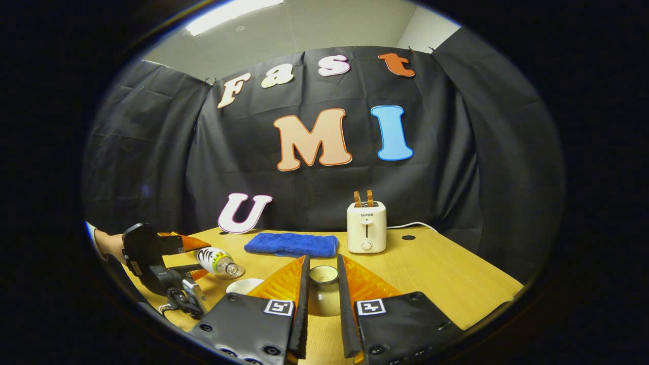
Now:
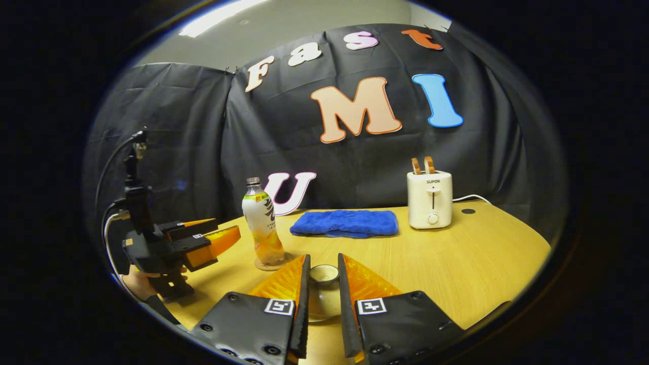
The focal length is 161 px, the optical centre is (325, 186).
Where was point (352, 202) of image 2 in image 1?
[302, 225]
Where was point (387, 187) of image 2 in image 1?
[335, 214]
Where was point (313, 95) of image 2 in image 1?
[276, 123]
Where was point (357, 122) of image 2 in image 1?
[311, 153]
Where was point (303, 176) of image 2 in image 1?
[261, 199]
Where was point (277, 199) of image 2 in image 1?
[235, 218]
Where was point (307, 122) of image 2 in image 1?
[267, 149]
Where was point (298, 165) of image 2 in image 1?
[257, 187]
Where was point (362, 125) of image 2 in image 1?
[315, 156]
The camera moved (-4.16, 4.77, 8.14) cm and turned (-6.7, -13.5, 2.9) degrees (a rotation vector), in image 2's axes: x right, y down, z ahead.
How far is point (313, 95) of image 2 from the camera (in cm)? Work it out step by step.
Match in image 1: (276, 123)
Lens distortion: too large to triangulate
Estimated depth ≈ 73.0 cm
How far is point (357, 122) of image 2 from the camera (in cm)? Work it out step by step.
Match in image 1: (311, 153)
Lens distortion: too large to triangulate
Estimated depth ≈ 66.8 cm
